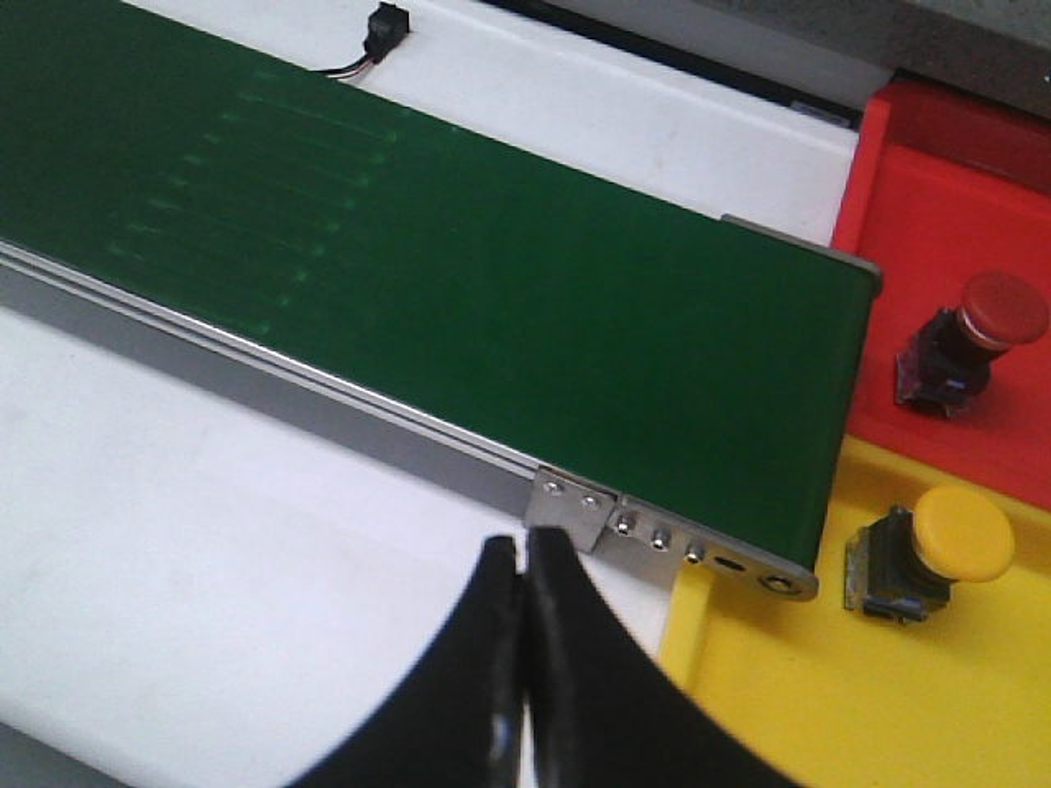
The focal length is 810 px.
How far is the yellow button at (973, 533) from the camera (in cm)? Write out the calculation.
Real size ~ 3.7 cm
Opposite edges: (913, 533), (1012, 533)
Apparent size = 1012 - 913 = 99 px
Distance from the camera = focal length * real size / apparent size = 810 * 3.7 / 99 = 30.3 cm
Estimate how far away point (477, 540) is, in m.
0.37
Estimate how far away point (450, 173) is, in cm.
38.2
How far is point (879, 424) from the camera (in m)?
0.38
